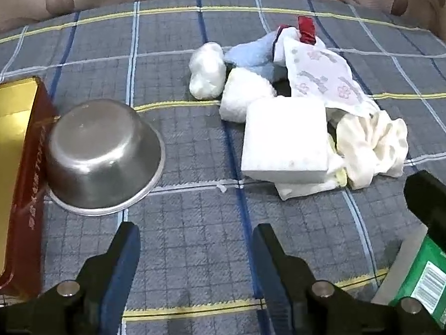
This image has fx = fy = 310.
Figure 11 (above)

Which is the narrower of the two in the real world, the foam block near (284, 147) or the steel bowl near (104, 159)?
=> The foam block.
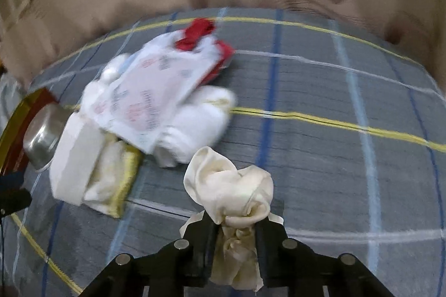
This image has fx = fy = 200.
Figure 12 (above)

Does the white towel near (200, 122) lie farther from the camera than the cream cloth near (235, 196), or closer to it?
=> Farther.
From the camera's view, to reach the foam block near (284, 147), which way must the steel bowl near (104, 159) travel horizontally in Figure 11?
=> Right.
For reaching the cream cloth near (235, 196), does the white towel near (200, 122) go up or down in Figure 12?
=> Down.
